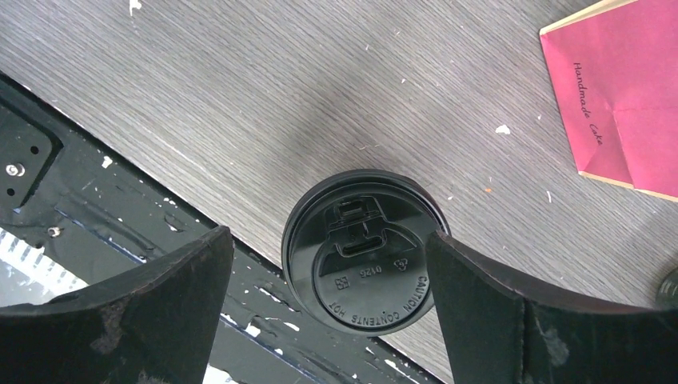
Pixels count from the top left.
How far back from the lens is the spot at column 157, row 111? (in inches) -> 10 in
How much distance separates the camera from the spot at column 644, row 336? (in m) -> 0.05 m
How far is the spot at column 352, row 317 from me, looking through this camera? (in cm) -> 17 cm
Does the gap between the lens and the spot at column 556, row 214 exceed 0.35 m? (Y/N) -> N
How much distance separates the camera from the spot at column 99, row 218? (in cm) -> 27 cm
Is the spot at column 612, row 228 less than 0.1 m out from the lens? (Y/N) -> N
